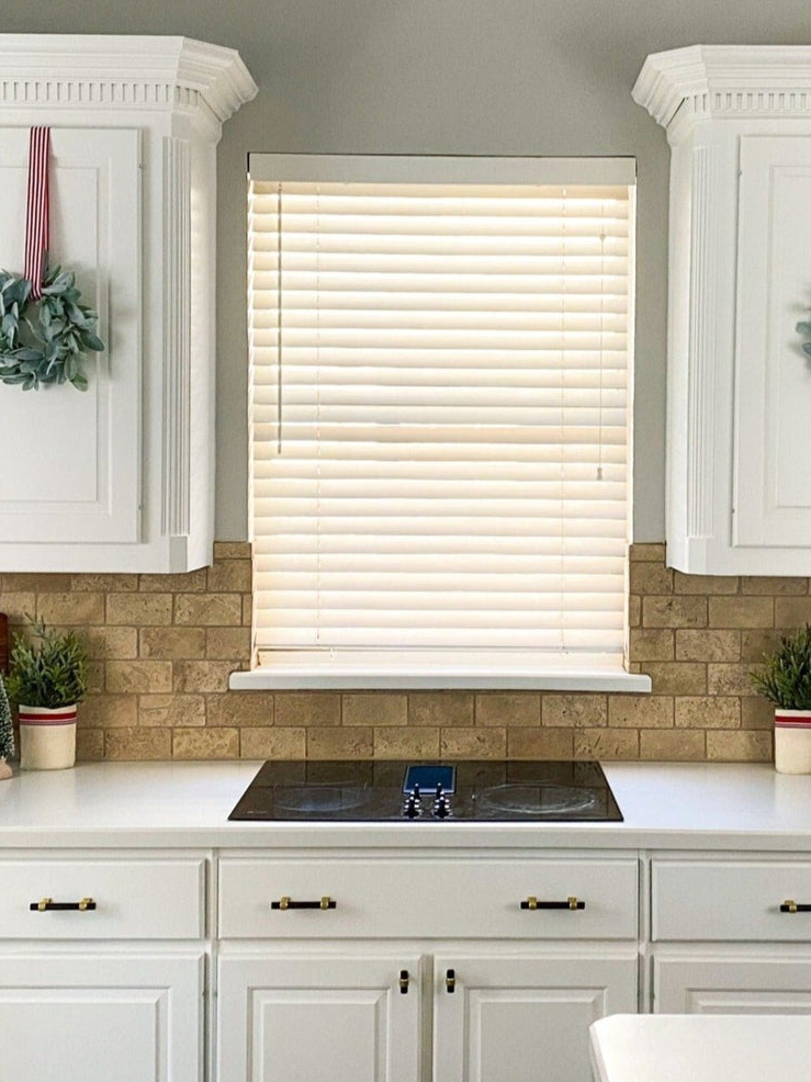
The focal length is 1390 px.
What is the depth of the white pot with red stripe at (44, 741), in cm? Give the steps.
Edges: (47, 708), (47, 770)
Real size ≈ 13.2 cm
Size in pixels = 770 − 708 = 62 px
Distance = focal length × real size ÷ size in pixels = 1390 × 13.2 ÷ 62 = 295.9 cm
